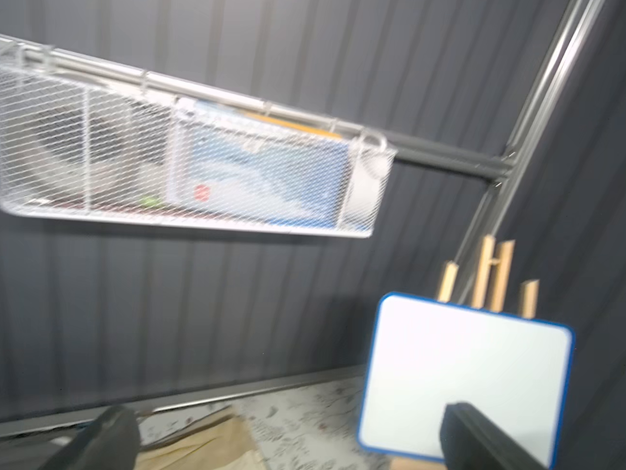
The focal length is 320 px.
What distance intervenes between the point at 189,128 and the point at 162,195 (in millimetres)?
66

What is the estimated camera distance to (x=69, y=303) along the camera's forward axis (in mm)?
412

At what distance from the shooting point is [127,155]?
28.0 centimetres

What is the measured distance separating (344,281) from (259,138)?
14.42 inches

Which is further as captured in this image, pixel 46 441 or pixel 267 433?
pixel 267 433

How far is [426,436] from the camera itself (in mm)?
471

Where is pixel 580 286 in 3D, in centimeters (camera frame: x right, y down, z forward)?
(44.6, 8.0, 58.5)

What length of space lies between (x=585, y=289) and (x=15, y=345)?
0.870 metres

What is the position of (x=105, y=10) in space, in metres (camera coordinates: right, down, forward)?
(-0.212, -0.214, 0.312)

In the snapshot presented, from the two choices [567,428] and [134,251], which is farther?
[567,428]

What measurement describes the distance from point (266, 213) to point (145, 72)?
0.194 metres

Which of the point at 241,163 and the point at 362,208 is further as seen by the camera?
the point at 362,208

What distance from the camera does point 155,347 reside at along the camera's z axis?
0.503 metres

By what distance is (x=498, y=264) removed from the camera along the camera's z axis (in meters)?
0.506

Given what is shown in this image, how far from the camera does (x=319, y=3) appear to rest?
0.404 metres

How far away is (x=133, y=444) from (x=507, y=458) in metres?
0.097

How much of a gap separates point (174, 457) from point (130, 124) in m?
0.408

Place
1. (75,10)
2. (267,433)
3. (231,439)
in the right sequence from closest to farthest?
(75,10) → (231,439) → (267,433)

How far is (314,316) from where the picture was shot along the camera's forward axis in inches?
25.03

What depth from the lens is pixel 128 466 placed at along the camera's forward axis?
8.8cm

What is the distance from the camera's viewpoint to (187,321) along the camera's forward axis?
0.510 meters

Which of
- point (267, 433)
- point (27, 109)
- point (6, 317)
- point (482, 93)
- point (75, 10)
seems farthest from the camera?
point (482, 93)

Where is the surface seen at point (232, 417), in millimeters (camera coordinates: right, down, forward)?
(-130, 273, 508)
